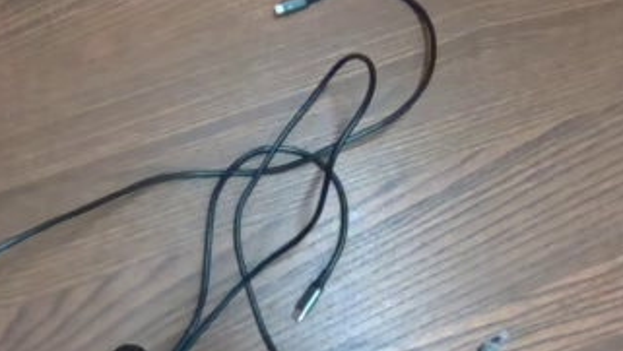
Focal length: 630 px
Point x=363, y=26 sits 543 millimeters from the camera.
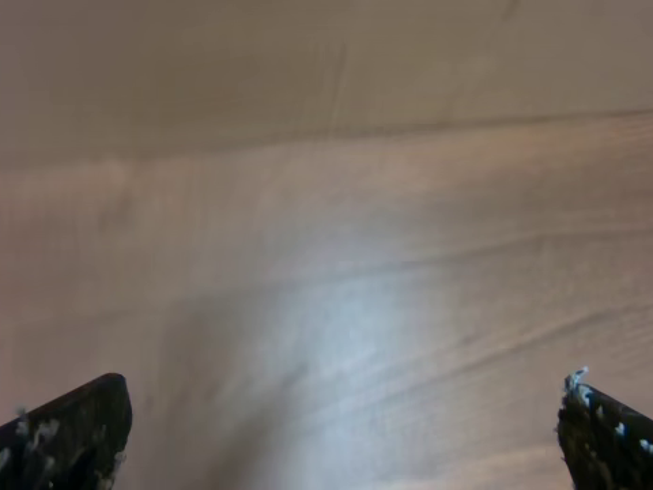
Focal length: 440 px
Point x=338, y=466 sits 416 millimeters from the camera.
